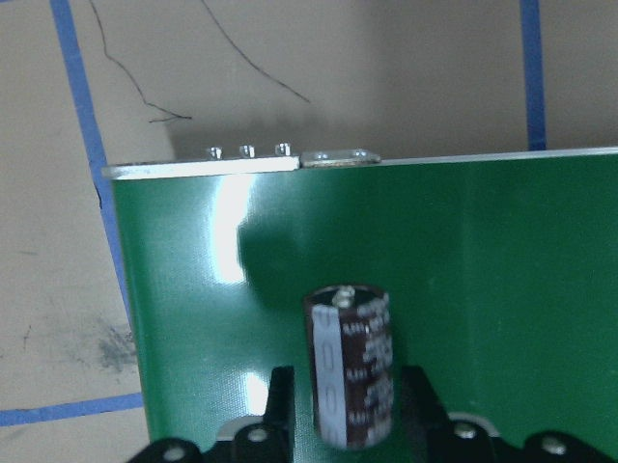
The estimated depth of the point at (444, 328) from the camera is 0.198 meters.
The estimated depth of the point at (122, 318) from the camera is 0.272 meters.
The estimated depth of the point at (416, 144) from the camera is 0.251 meters.
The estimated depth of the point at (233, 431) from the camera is 0.134 meters.
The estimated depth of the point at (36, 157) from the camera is 0.252 meters.
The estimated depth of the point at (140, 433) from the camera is 0.288 meters.
